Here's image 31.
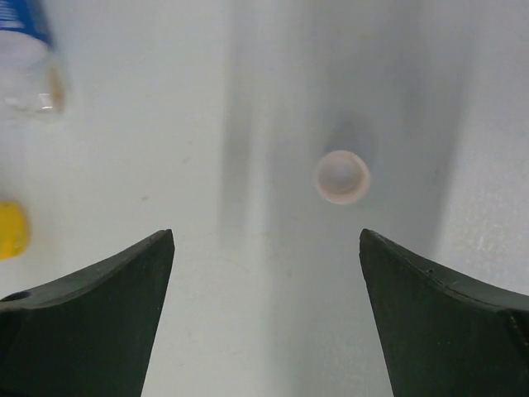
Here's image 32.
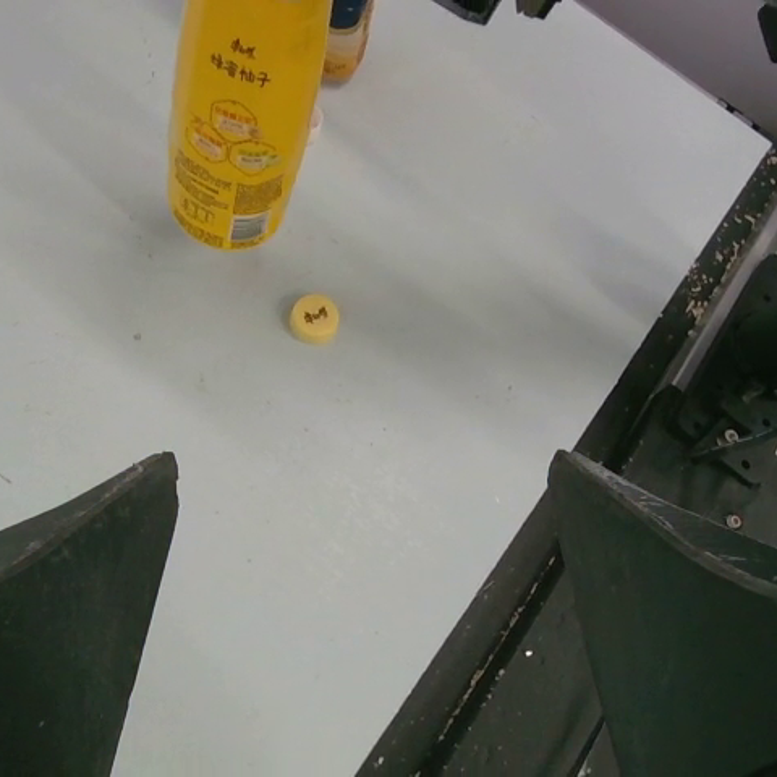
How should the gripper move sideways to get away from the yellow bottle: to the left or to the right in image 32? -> right
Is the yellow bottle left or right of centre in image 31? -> left
